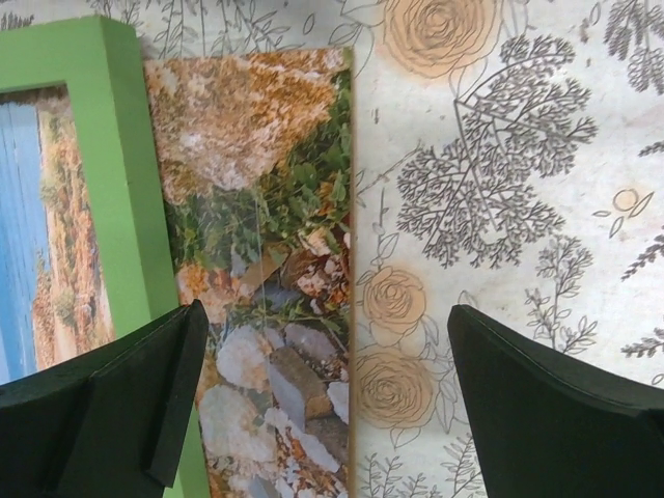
Q1. Has point (89, 394) got more than 20cm of space between it and the camera? (yes/no)
A1. no

Q2. Has point (398, 106) got more than 8cm of space between it and the camera? (yes/no)
A2. yes

Q3. Has point (196, 26) got more than 10cm of space between it and the camera? (yes/no)
A3. yes

Q4. Has point (473, 49) got more than 40cm of space between it and the camera? (yes/no)
A4. no

Q5. Has point (215, 301) got more than 27cm of space between it and the camera? (yes/no)
A5. no

